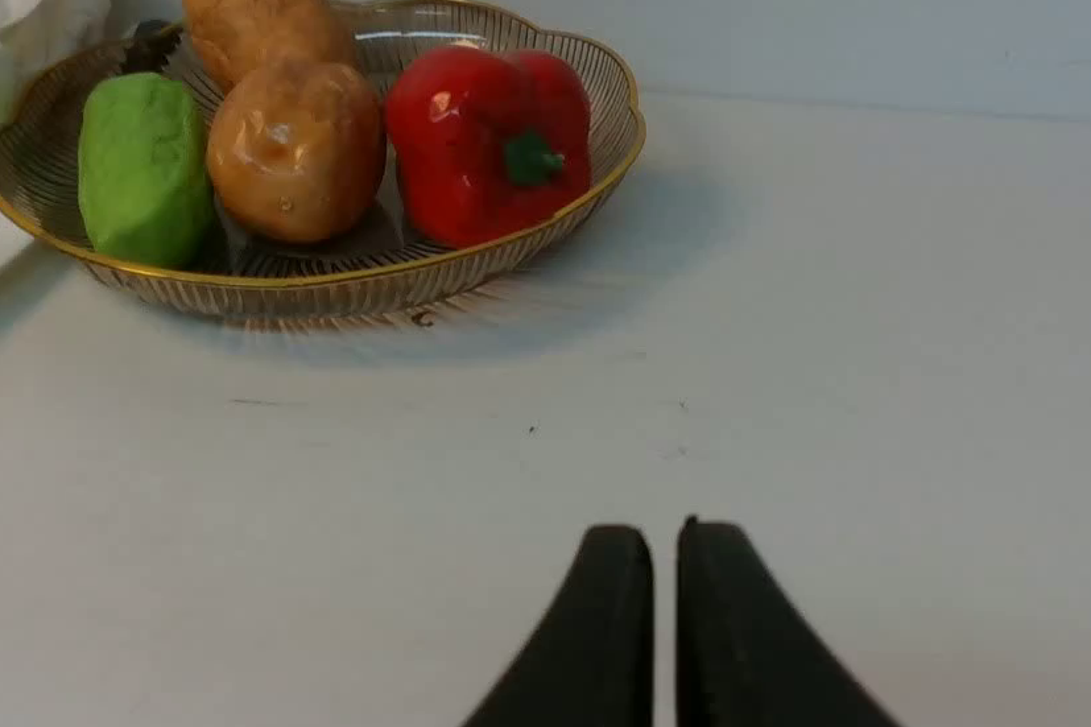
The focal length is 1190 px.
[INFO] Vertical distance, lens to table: 0.25 m
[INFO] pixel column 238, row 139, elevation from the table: 0.05 m
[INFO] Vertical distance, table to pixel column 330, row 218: 0.03 m
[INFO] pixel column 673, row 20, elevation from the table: 0.03 m
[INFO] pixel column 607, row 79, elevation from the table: 0.04 m
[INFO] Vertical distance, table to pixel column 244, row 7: 0.06 m
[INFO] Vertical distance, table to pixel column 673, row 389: 0.00 m
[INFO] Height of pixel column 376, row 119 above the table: 0.05 m
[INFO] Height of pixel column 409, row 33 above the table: 0.03 m
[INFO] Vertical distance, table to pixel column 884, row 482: 0.00 m
